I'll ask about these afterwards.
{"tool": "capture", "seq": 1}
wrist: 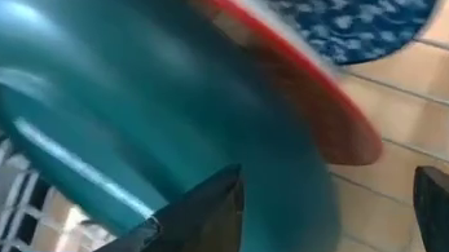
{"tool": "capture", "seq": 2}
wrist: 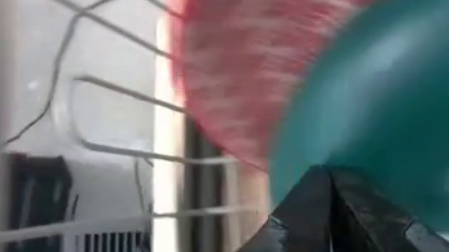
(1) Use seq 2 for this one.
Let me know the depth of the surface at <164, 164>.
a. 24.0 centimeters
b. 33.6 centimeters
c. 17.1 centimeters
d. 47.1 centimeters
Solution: a.
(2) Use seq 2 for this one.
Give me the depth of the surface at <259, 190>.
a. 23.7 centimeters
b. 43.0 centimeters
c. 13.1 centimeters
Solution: a.
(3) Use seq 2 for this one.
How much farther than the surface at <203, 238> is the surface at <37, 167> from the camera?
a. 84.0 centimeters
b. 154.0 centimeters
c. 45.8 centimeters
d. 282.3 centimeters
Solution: a.
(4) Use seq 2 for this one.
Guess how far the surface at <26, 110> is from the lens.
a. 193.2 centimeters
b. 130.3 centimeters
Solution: b.
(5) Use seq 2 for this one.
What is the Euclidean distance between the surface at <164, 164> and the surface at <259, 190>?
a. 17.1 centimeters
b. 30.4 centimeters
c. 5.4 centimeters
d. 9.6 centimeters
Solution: c.
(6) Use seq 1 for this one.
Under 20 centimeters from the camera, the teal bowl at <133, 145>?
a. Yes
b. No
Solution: a.
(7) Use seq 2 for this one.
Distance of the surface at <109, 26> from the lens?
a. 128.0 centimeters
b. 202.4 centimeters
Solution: a.
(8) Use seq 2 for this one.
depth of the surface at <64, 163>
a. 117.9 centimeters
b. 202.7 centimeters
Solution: a.
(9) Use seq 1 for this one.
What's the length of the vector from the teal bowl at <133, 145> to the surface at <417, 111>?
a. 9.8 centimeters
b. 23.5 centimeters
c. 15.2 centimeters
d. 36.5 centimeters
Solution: c.
